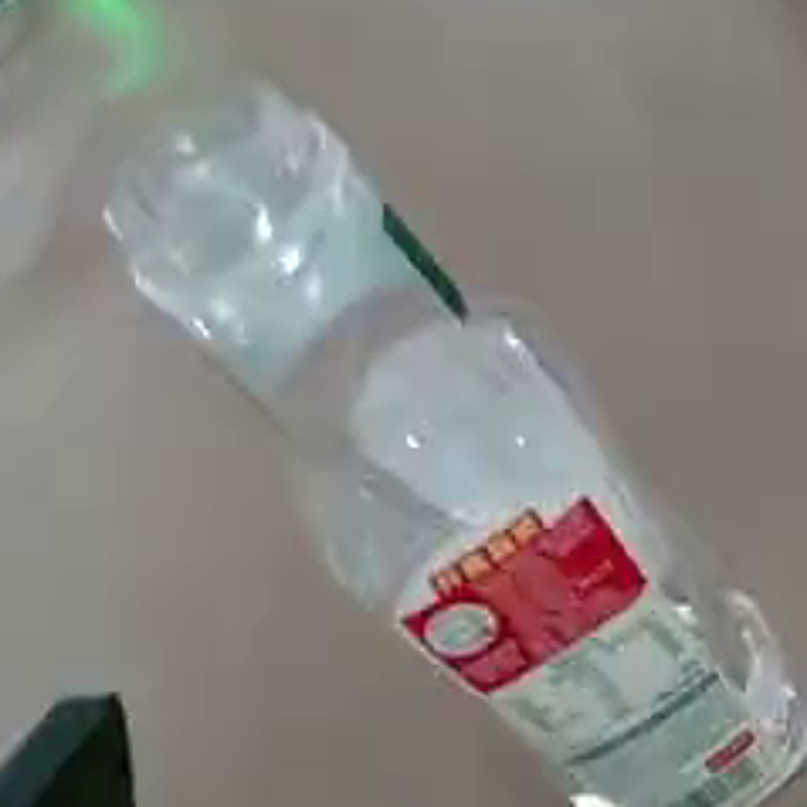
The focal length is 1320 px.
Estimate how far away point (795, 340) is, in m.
0.407
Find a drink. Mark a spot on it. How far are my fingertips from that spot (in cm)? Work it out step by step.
Where the fingertips would meet: pixel (529, 696), depth: about 15.6 cm
Drink: pixel (473, 500), depth: about 23.9 cm
Ahead = object depth - fingertip depth = 23.9 - 15.6 = 8.3 cm
Right of the fingertips: about -1.5 cm
Down from the fingertips: about -0.7 cm
Straight-line distance = sqrt(ahead^2 + right^2 + down^2) = sqrt(8.3^2 + (-1.5)^2 + (-0.7)^2) = 8.5 cm
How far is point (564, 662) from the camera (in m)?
0.263
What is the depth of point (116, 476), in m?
0.522
